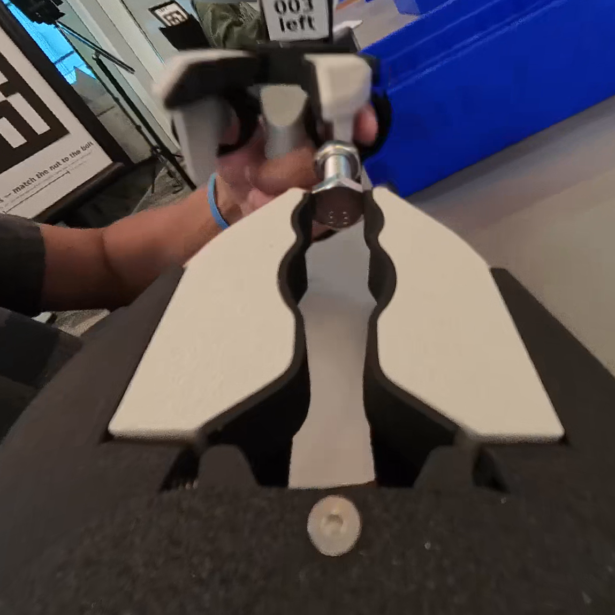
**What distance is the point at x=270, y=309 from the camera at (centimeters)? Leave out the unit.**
8.6

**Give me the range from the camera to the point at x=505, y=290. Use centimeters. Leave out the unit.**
8.7

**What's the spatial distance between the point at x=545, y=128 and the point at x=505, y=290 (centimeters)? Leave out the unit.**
35.1

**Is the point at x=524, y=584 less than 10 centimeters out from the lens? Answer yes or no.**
yes

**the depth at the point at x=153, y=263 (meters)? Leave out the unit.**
0.428

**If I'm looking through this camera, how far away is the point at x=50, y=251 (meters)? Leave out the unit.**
0.414

